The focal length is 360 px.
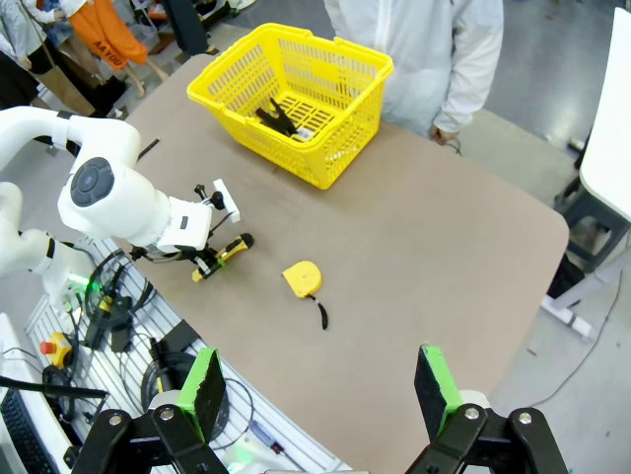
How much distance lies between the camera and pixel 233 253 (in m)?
0.68

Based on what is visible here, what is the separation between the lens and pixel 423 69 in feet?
2.34

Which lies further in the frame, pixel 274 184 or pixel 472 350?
pixel 274 184

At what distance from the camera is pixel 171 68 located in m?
2.61

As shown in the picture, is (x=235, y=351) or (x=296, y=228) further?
(x=296, y=228)

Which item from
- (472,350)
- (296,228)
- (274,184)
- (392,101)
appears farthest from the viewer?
(392,101)

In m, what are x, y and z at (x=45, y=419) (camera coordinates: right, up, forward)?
(-0.752, -0.484, 0.707)

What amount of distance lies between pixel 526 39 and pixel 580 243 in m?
1.70

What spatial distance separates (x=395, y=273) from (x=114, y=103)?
3069mm

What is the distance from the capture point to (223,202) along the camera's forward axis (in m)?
0.55

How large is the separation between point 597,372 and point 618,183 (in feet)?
3.71

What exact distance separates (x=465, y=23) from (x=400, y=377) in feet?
2.28

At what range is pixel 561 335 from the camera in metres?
1.33

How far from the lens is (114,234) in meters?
0.43

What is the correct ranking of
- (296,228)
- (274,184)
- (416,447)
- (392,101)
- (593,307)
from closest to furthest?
(416,447) < (296,228) < (274,184) < (392,101) < (593,307)

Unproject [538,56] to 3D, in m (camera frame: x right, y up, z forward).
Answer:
(1.626, 1.369, 1.984)

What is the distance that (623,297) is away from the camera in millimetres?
1294

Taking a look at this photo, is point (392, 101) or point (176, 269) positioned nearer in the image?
point (176, 269)

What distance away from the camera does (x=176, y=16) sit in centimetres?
205.5

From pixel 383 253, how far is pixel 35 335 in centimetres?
111.6

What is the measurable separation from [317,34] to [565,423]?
113.54 inches

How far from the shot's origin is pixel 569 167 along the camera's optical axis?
5.372ft

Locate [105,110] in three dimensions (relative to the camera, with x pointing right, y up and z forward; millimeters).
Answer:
(-1678, 1084, 2391)
